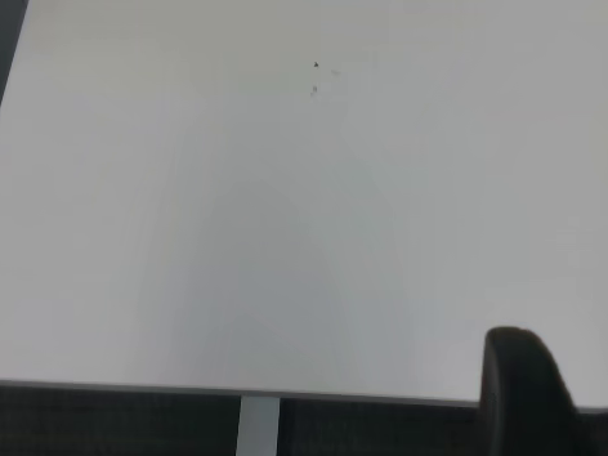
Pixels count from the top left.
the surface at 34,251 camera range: 51.1 cm
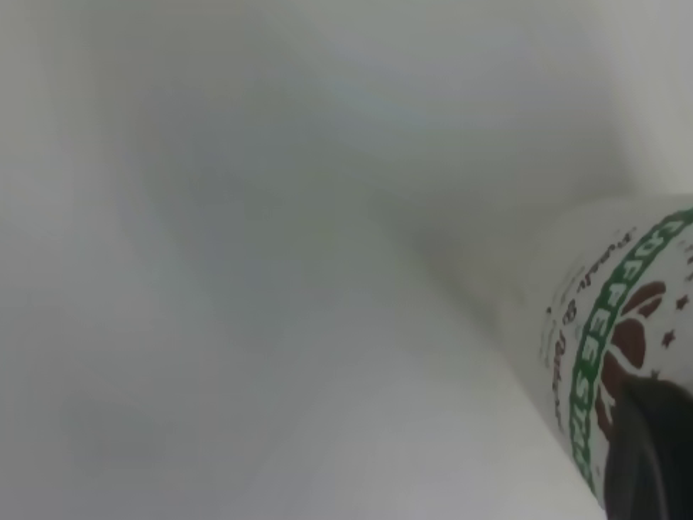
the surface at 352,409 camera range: 25.4 cm
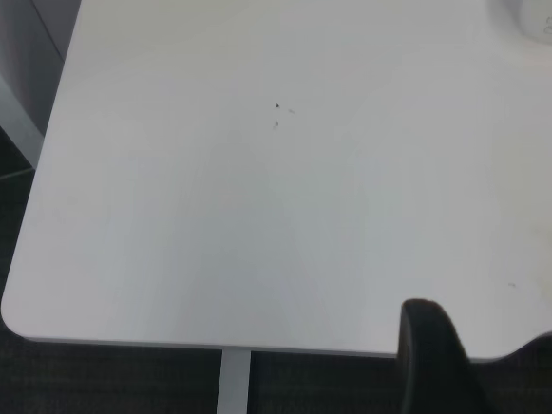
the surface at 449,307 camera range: 47.4 cm
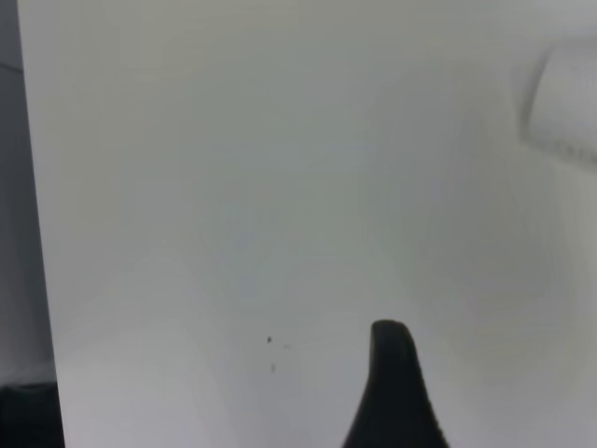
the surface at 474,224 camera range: 38.8 cm
